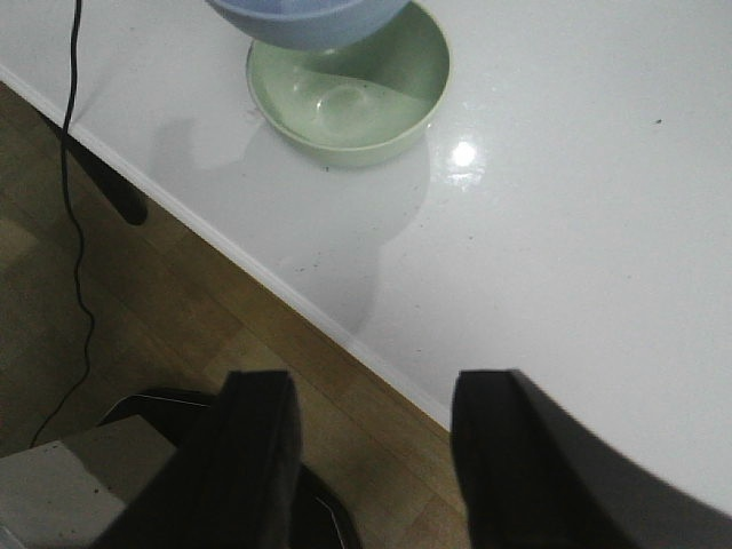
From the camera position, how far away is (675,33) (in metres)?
0.448

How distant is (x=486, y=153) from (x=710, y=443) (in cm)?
23.0

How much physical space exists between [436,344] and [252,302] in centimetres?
87.7

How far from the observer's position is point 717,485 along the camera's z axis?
0.325 m

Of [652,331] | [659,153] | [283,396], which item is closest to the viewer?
[283,396]

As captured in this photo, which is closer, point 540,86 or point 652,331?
point 652,331

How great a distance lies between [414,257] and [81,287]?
104.5 centimetres

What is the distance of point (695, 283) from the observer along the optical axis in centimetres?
37.0

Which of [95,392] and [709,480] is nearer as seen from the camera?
[709,480]

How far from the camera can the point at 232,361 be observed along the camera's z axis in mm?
1145

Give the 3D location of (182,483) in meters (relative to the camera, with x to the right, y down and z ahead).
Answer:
(-0.025, 0.031, 0.079)

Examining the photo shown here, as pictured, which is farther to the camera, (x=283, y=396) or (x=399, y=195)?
(x=399, y=195)

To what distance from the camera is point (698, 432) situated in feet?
1.101

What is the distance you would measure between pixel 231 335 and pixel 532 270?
89.0 cm

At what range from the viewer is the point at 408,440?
107.8 centimetres

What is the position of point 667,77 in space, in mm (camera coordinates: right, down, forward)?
(232, -140, 432)

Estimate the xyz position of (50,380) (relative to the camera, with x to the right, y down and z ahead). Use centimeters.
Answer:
(-62.4, 23.9, 114.0)

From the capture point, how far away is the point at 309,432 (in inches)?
42.91

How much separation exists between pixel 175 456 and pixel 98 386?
118.3 centimetres

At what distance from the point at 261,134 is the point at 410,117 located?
11.2 centimetres

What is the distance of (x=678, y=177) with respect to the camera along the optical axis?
1.309 feet

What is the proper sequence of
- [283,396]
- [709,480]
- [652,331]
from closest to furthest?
1. [283,396]
2. [709,480]
3. [652,331]

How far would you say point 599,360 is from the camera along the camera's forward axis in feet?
1.157
